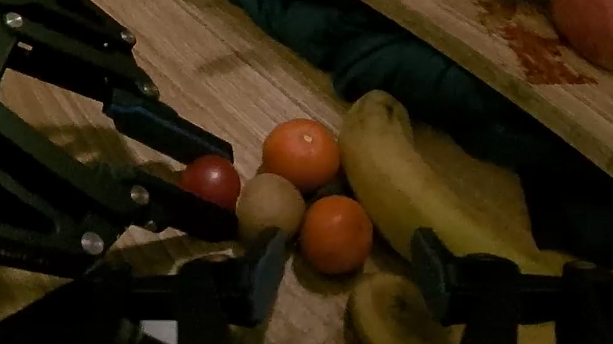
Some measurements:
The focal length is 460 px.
Input: If this image were projected onto a thin translucent screen, which side of the small orange near (336, 229) would the cherry tomato near (212, 179) seem to be on, left or right, to someone standing behind the screen?
Output: Right.
Input: Compared with the small orange near (336, 229), which side edge of the frame is the cherry tomato near (212, 179) farther from, right or left?
Output: Right.
